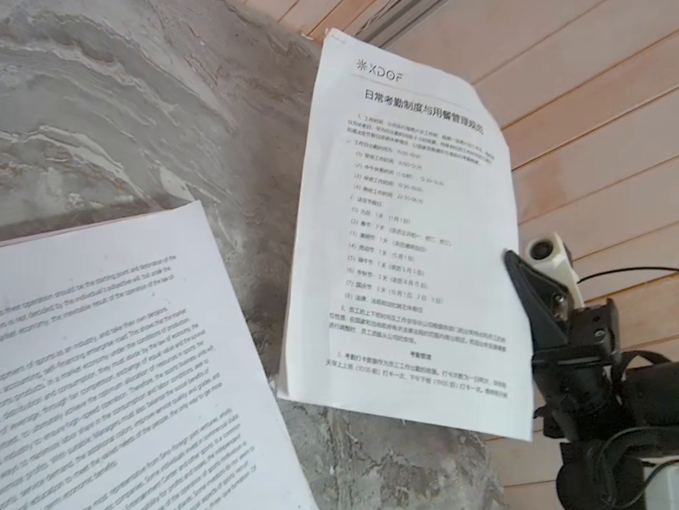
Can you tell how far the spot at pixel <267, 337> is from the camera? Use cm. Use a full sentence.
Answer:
The estimated depth of the spot at pixel <267, 337> from the camera is 38.2 centimetres.
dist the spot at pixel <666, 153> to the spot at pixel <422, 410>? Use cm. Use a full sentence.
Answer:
The real-world distance between the spot at pixel <666, 153> and the spot at pixel <422, 410> is approximately 47.8 centimetres.
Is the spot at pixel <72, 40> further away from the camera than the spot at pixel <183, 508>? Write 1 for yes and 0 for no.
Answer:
1
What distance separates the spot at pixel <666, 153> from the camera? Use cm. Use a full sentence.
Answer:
Judging by eye, the spot at pixel <666, 153> is 64.3 centimetres from the camera.
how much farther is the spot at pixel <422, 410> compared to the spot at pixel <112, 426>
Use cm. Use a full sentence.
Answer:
The range offset of the spot at pixel <422, 410> beyond the spot at pixel <112, 426> is 11.3 centimetres.
